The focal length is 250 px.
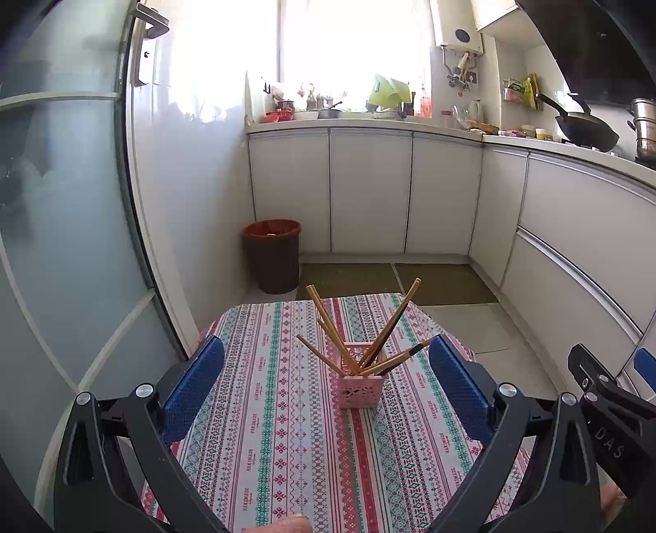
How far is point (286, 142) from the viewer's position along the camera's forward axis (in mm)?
1088

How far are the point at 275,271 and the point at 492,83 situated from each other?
1797 millimetres

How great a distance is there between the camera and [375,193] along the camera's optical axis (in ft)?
3.90

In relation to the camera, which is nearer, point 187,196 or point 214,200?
point 187,196

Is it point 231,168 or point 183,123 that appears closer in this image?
point 183,123

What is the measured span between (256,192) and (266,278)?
0.45 m

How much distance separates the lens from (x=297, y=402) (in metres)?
0.40

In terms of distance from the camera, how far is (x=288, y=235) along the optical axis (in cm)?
103.9

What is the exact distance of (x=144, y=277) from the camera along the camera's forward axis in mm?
376

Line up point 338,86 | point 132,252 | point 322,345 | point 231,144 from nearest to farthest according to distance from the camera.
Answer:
1. point 132,252
2. point 322,345
3. point 231,144
4. point 338,86

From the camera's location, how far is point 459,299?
1.09 meters

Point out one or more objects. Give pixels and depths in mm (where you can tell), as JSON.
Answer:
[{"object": "patterned tablecloth", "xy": [279, 431], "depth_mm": 347}, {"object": "glass door", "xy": [62, 226]}, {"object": "small pink lattice holder", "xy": [360, 388], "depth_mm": 354}, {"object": "red liner", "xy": [263, 229]}]

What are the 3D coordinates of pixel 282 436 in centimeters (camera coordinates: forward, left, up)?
(33.8, 7.3, -27.1)

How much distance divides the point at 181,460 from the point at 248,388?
19.9 cm

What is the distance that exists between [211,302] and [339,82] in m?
1.60

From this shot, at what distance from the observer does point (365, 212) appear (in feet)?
4.06

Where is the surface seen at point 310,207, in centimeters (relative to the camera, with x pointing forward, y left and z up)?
(124.0, 8.5, 30.5)

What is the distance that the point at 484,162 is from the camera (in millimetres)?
1034
